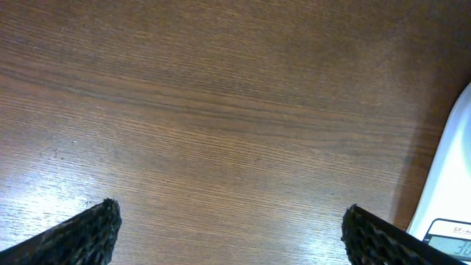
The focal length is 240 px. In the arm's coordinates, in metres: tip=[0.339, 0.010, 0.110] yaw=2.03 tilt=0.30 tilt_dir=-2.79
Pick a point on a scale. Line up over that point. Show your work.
Scale: pixel (440, 223)
Where the gripper would land: (230, 150)
Offset right in the image ≈ 0.188 m
Offset up in the image ≈ -0.064 m
Image right, in the arm's axes = (cos(yaw), sin(yaw)) = (cos(2.03), sin(2.03)) = (-0.443, 0.896)
Image up, in the arm's axes = (-sin(yaw), cos(yaw)) = (-0.896, -0.443)
Move = offset right * image right + offset up * image up = 0.188 * (-0.443, 0.896) + (-0.064) * (-0.896, -0.443) = (-0.026, 0.197) m
New position = tip + move = (0.339, 0.010) + (-0.026, 0.197) = (0.313, 0.207) m
Length of the move = sqrt((-0.026)^2 + 0.197^2) = 0.199 m
Lined up to begin with (within 0.02 m)? 0.199 >= 0.02, so no
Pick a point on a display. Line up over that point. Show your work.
Display: pixel (455, 246)
Where the gripper would land: (230, 150)
Offset right in the image ≈ 0.209 m
Offset up in the image ≈ -0.089 m
Image right, in the arm's axes = (cos(yaw), sin(yaw)) = (cos(2.03), sin(2.03)) = (-0.443, 0.896)
Image up, in the arm's axes = (-sin(yaw), cos(yaw)) = (-0.896, -0.443)
Move = offset right * image right + offset up * image up = 0.209 * (-0.443, 0.896) + (-0.089) * (-0.896, -0.443) = (-0.013, 0.227) m
New position = tip + move = (0.339, 0.010) + (-0.013, 0.227) = (0.326, 0.237) m
Length of the move = sqrt((-0.013)^2 + 0.227^2) = 0.227 m
Lined up to begin with (within 0.02 m)? 0.227 >= 0.02, so no
